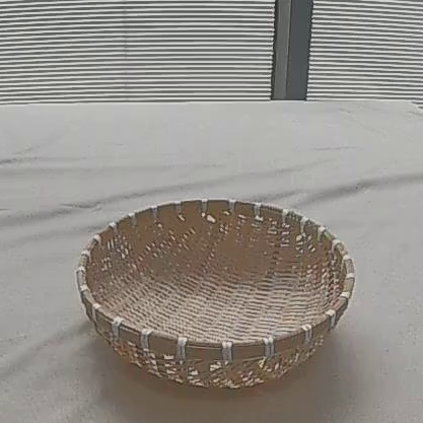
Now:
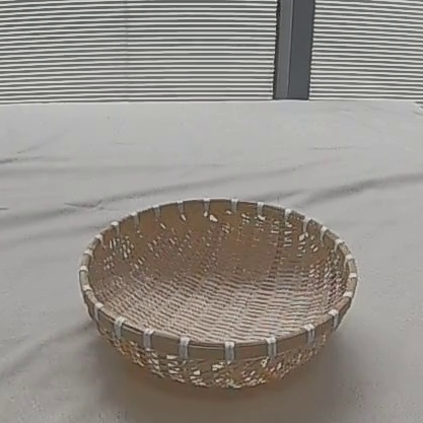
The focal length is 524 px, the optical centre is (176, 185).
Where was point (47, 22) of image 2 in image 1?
[45, 23]
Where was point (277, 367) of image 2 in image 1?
[274, 368]
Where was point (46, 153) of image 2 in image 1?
[44, 154]
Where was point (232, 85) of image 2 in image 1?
[230, 85]
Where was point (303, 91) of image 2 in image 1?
[301, 92]
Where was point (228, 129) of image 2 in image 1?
[226, 129]
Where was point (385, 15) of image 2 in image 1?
[383, 16]
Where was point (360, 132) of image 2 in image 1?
[358, 132]
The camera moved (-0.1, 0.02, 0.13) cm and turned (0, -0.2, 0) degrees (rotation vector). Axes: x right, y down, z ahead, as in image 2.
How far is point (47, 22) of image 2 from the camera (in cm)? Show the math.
In image 1: (45, 23)
Lens distortion: too large to triangulate
Depth by eye ≈ 148.6 cm
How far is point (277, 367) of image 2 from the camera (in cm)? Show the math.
In image 1: (274, 368)
Lens distortion: too large to triangulate
Depth by eye ≈ 42.3 cm
